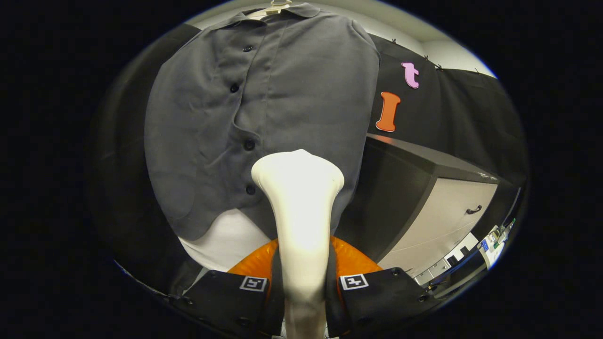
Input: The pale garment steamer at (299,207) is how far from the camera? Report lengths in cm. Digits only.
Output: 11.8
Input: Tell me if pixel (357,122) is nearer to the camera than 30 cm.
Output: yes
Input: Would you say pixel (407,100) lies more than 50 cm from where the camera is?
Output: yes
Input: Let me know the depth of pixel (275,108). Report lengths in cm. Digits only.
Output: 20.6
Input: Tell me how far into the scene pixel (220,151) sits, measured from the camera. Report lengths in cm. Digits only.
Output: 21.5
